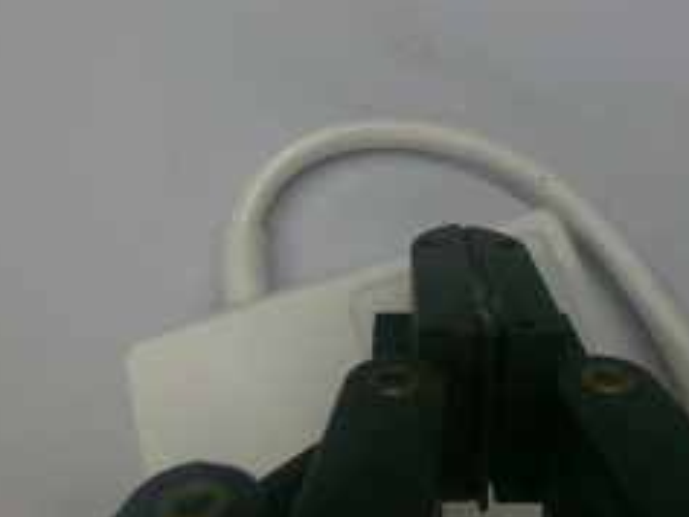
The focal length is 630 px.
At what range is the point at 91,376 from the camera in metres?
0.14

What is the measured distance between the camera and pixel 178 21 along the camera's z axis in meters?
0.17

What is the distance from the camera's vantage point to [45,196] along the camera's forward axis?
0.16m

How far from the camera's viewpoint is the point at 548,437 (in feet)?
0.24

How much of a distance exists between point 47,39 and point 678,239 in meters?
0.17

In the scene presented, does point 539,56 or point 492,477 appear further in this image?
point 539,56

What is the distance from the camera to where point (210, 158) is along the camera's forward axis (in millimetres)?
157

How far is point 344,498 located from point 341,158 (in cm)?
10.2

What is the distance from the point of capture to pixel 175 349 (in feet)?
0.39

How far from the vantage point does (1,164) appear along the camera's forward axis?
0.545 feet

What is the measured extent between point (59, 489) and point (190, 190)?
0.07 meters

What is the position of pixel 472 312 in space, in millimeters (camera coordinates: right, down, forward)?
(16, 7, 76)

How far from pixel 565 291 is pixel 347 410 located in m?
0.04

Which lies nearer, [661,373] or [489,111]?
[661,373]

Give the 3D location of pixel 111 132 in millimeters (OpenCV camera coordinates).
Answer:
(-58, -32, 164)

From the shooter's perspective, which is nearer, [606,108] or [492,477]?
[492,477]

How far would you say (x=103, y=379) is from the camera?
0.474 feet

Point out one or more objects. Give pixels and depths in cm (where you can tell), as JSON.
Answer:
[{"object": "cable", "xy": [402, 135]}, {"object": "power strip", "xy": [228, 373], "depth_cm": 11.4}]
